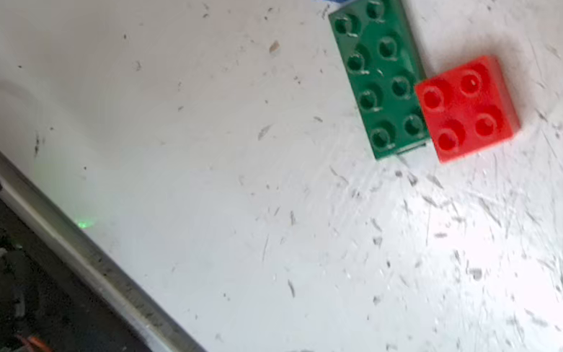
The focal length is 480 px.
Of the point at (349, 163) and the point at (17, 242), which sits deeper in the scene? the point at (17, 242)
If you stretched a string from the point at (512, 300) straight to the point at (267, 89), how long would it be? ~14.4 cm
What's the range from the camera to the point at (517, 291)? ~19.2 cm
